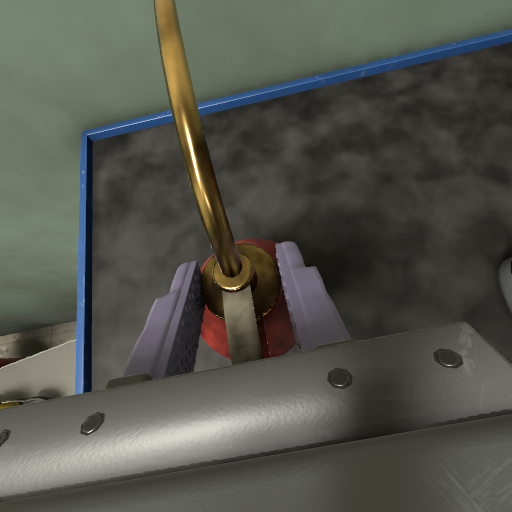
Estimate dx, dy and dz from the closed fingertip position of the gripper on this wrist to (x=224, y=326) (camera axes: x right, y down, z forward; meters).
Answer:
(-0.009, 0.031, 0.003)

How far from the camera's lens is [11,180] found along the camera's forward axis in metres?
0.42

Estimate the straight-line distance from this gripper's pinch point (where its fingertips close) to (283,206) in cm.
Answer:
16.9

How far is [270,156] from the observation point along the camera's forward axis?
32.7 cm

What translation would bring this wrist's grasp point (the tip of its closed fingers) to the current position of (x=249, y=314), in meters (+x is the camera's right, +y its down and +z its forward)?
(0.006, 0.017, -0.038)

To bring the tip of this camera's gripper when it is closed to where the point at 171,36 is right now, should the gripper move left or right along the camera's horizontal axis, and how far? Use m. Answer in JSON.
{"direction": "left", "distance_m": 0.018}

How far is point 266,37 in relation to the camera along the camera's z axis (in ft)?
0.97

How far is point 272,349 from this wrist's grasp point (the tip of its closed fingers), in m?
0.05

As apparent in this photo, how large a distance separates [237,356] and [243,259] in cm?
3.9

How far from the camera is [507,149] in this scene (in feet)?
0.98

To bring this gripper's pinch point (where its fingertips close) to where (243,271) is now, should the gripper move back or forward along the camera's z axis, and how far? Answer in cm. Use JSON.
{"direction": "back", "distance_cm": 3.2}

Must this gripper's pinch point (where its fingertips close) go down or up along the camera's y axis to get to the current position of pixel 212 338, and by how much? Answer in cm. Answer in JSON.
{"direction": "down", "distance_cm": 4.1}

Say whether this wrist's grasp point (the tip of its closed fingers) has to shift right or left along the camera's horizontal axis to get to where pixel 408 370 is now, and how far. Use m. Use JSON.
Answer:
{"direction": "right", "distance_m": 0.037}

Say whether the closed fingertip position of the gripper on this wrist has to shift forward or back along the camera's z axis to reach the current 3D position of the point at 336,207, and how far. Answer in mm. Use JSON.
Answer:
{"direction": "forward", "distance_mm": 147}

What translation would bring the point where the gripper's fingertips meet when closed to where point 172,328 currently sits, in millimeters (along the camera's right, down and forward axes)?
(-21, 19, -50)

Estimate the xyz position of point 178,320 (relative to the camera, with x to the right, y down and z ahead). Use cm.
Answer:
(-2.8, 2.4, 10.6)

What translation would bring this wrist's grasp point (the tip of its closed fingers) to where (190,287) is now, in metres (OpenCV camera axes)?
(-0.020, 0.007, -0.025)

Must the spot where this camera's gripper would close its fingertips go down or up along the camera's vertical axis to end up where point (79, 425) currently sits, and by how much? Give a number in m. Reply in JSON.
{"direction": "down", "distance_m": 0.028}

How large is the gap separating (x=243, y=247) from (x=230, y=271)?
0.03 meters

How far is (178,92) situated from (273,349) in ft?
0.43
